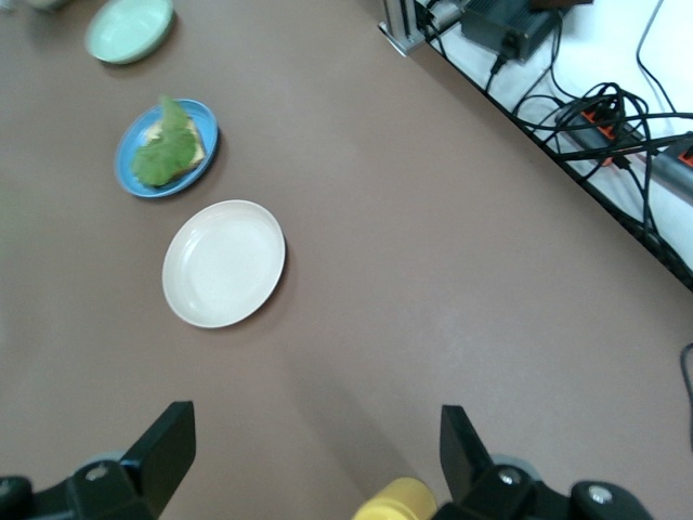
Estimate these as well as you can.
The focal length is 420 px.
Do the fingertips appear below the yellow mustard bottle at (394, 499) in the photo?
No
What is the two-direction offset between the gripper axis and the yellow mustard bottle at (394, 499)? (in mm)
51 millimetres right, 161 millimetres down
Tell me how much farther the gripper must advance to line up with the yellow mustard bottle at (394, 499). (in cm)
About 16.8 centimetres
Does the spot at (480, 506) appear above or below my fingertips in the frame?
Below
